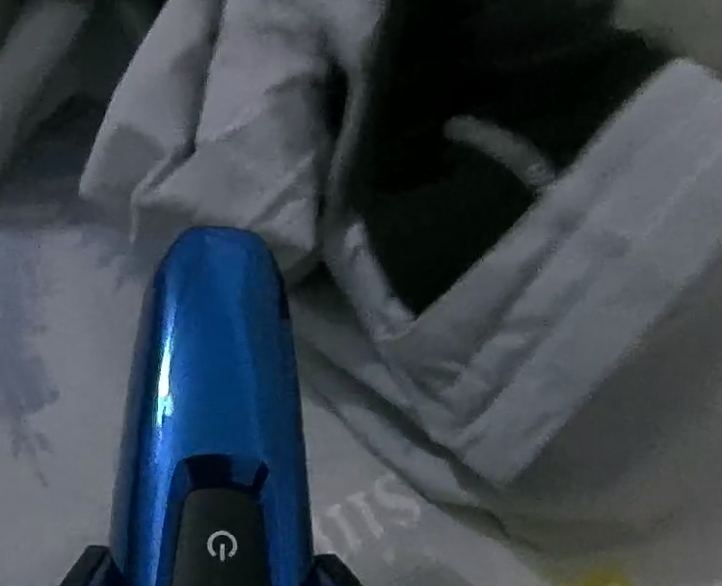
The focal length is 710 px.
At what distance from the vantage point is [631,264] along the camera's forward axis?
0.21 m

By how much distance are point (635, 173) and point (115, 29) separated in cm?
20.8

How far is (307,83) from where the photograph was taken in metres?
0.25

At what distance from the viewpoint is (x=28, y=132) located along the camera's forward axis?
29.3 cm

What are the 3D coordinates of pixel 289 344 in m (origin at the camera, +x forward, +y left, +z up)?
(0.153, 0.015, -0.011)

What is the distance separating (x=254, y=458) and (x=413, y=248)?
0.413 feet

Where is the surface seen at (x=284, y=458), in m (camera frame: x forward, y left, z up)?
(0.130, 0.014, -0.030)

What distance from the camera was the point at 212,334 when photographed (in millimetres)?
141

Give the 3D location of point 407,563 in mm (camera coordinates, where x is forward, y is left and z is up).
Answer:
(249, -19, -96)

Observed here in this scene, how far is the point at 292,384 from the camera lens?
145mm

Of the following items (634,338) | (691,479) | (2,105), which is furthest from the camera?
(2,105)

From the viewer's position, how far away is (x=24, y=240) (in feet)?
0.93

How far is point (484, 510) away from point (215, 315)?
155 mm

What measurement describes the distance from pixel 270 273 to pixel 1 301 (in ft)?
0.52

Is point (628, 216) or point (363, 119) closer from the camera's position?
point (628, 216)

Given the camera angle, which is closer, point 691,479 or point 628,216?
point 628,216

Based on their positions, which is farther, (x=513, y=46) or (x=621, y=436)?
(x=513, y=46)

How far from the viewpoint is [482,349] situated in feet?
0.73

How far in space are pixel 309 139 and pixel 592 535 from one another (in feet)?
0.57

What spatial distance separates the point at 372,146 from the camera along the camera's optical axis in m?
0.25

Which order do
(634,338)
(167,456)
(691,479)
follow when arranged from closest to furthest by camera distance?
(167,456)
(634,338)
(691,479)

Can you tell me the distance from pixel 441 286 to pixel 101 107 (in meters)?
0.18

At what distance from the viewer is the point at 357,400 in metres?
0.25
